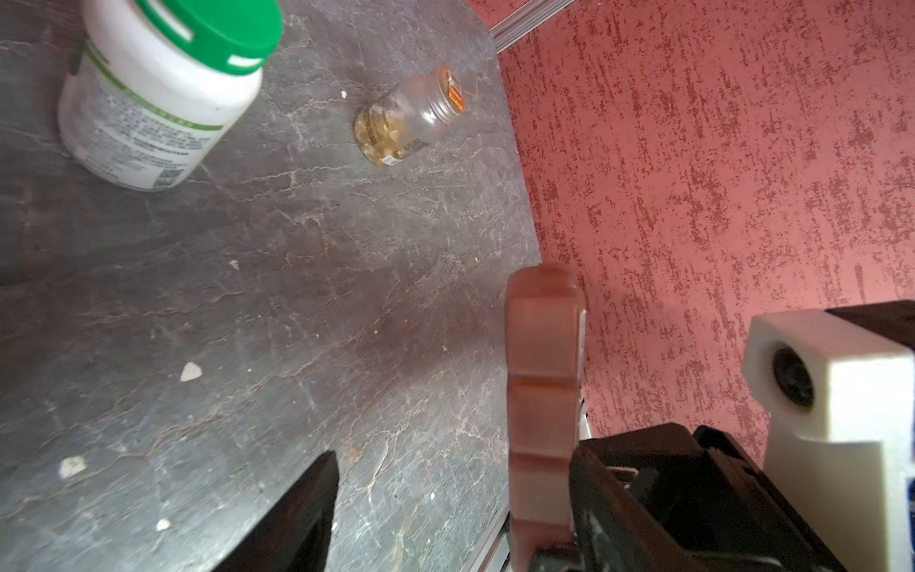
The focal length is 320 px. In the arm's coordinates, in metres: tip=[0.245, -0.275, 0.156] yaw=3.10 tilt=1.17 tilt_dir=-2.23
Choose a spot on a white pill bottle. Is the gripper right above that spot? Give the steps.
White pill bottle: at (163, 82)
Going straight down, the gripper lands at: (228, 450)
Error right in the image ~ -0.080 m
Error up in the image ~ 0.114 m
Image right, in the arm's axes = (cos(yaw), sin(yaw)) = (cos(3.10), sin(3.10)) = (-0.999, 0.042)
Image up, in the arm's axes = (-sin(yaw), cos(yaw)) = (-0.042, -0.999)
Move = error right * image right + error up * image up = -0.080 * (-0.999, 0.042) + 0.114 * (-0.042, -0.999) = (0.075, -0.117) m
New position = tip + move = (0.245, -0.275) + (0.075, -0.117) = (0.320, -0.392) m
Length of the move = sqrt(0.075**2 + (-0.117)**2) = 0.139 m
Lined up (within 0.02 m)? 0.139 >= 0.02, so no
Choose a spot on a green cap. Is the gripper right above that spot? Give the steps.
Green cap: at (227, 32)
Going straight down, the gripper lands at: (228, 450)
Error right in the image ~ -0.072 m
Error up in the image ~ 0.123 m
Image right, in the arm's axes = (cos(yaw), sin(yaw)) = (cos(3.10), sin(3.10)) = (-0.999, 0.042)
Image up, in the arm's axes = (-sin(yaw), cos(yaw)) = (-0.042, -0.999)
Move = error right * image right + error up * image up = -0.072 * (-0.999, 0.042) + 0.123 * (-0.042, -0.999) = (0.067, -0.126) m
New position = tip + move = (0.245, -0.275) + (0.067, -0.126) = (0.312, -0.401) m
Length of the move = sqrt(0.067**2 + (-0.126)**2) = 0.143 m
Lined up (within 0.02 m)? 0.143 >= 0.02, so no
